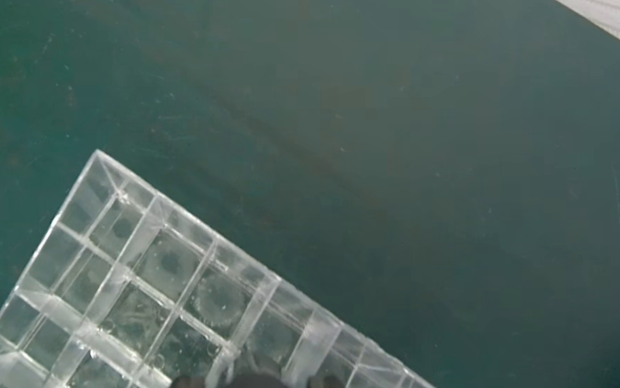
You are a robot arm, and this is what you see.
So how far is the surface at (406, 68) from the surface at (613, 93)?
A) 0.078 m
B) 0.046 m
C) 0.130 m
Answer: C
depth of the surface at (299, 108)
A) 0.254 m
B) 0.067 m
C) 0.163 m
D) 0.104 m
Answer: A
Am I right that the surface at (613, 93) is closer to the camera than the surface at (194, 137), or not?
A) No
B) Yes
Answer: A
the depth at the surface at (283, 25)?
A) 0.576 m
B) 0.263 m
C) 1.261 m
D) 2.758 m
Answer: B
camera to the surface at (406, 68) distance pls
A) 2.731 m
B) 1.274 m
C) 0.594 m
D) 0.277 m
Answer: D
